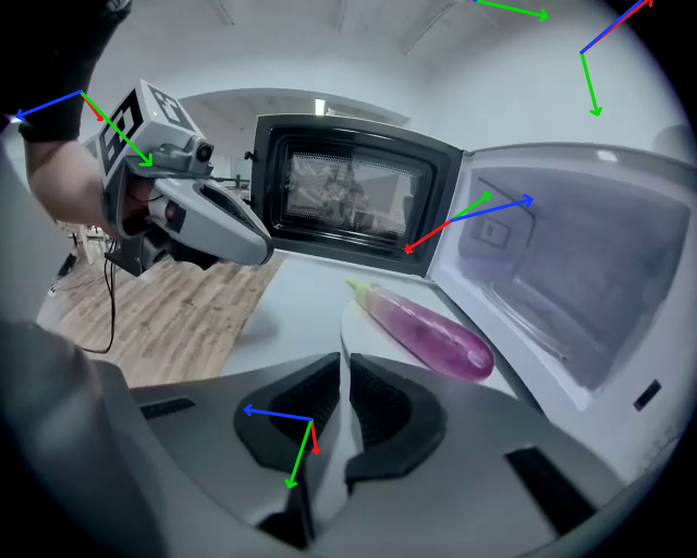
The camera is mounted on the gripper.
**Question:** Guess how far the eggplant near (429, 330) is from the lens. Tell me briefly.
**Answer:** 132 mm, roughly.

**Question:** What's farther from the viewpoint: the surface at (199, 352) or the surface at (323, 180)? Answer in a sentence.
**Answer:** My answer is the surface at (199, 352).

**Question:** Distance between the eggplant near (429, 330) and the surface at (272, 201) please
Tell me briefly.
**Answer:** roughly 304 mm

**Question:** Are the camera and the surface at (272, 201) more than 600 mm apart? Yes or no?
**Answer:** no

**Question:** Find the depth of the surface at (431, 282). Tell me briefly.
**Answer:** About 303 mm.

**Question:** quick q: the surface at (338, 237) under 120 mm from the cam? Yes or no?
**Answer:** no

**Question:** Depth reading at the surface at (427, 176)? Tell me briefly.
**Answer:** Roughly 232 mm.

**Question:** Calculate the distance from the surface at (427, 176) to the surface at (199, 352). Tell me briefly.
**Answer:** Looks like 1371 mm.

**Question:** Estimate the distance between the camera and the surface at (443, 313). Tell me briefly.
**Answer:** 230 mm.

